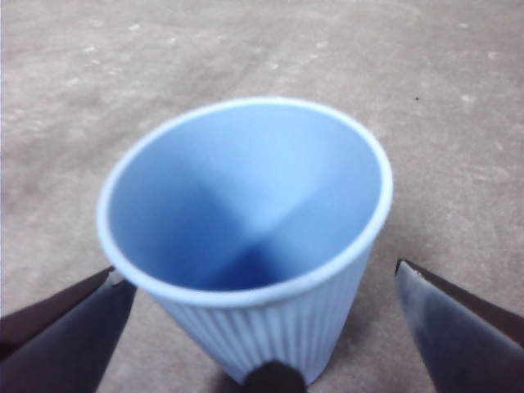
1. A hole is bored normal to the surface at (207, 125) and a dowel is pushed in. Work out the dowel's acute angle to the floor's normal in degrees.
73 degrees
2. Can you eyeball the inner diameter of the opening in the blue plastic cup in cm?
8 cm
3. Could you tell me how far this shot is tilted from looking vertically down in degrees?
45 degrees
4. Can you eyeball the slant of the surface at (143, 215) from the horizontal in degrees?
78 degrees
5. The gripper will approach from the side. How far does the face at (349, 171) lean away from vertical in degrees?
12 degrees
